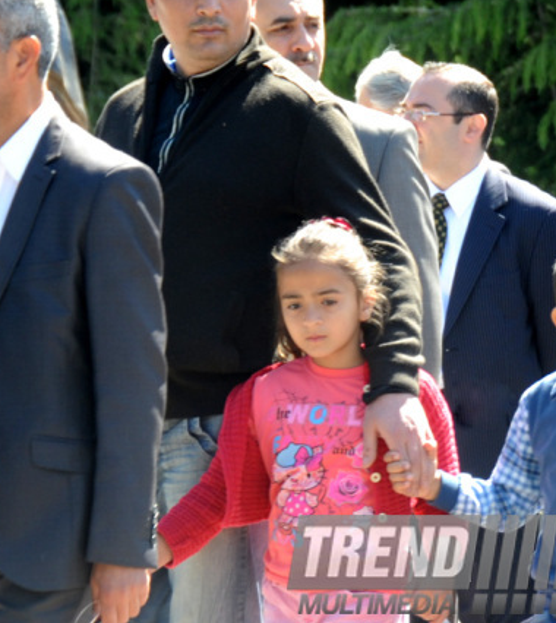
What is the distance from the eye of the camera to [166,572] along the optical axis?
7.75m

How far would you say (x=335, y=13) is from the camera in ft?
91.7

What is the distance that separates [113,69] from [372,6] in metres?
2.53

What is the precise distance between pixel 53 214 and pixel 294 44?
3243 millimetres

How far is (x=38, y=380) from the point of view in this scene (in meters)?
5.71

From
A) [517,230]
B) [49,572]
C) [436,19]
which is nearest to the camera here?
[49,572]

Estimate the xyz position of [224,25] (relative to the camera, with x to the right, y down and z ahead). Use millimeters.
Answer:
(-119, -637, 6952)

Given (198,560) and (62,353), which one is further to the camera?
(198,560)

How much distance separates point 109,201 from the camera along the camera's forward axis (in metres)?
5.80

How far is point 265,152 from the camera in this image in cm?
679

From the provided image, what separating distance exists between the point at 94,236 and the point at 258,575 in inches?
64.1

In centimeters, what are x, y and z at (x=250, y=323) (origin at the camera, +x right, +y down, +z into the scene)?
(-6, 3, 696)

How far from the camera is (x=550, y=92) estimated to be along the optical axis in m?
27.2

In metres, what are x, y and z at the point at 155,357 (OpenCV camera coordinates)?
(-0.23, 0.09, 5.82)

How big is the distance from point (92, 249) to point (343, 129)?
1179 millimetres

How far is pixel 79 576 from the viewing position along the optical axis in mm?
5784

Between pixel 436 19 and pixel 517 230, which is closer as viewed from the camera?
pixel 517 230

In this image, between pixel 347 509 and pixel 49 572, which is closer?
pixel 49 572

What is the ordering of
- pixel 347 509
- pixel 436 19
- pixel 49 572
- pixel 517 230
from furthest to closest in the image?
pixel 436 19 → pixel 517 230 → pixel 347 509 → pixel 49 572

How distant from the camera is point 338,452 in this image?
22.0ft

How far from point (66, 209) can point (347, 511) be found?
1.19m

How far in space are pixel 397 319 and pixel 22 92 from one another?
1.03m

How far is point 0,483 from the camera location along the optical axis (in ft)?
18.7
